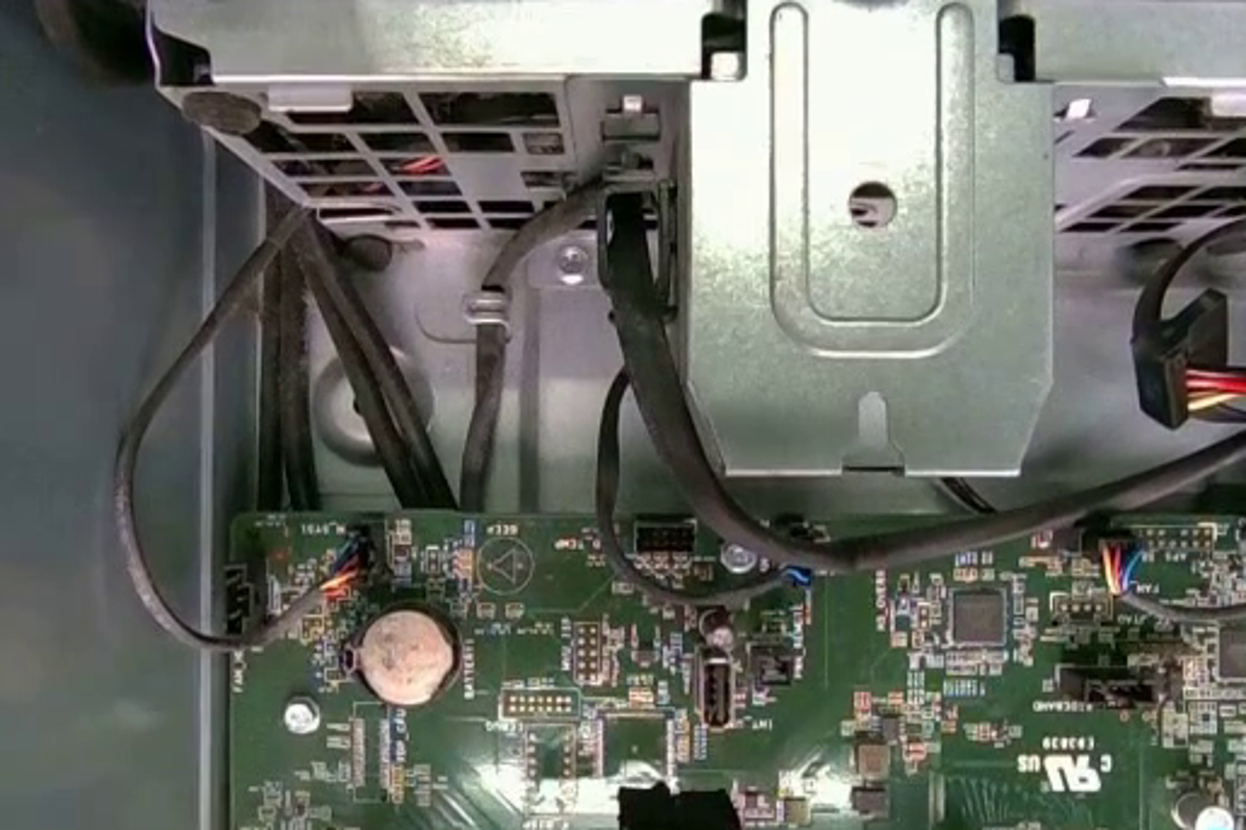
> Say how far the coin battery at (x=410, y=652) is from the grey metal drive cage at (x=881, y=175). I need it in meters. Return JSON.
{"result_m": 0.134}
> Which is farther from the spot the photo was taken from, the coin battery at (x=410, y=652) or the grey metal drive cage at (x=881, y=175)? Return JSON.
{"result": "coin battery"}
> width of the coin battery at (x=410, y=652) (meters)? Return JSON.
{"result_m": 0.020}
